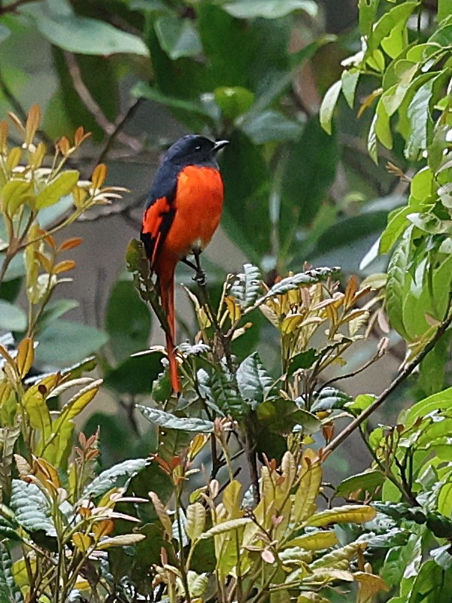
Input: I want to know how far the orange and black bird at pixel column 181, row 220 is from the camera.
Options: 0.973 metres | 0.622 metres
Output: 0.973 metres
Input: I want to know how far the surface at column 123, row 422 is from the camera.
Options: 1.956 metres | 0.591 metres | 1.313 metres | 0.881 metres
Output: 1.313 metres
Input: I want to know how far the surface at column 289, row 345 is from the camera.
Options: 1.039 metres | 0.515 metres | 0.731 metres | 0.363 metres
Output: 0.731 metres
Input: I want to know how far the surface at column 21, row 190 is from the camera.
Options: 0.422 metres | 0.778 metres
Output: 0.778 metres
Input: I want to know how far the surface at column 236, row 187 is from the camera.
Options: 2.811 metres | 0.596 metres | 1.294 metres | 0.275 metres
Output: 1.294 metres
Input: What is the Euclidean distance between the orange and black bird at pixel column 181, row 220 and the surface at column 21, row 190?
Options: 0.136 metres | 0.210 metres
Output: 0.210 metres
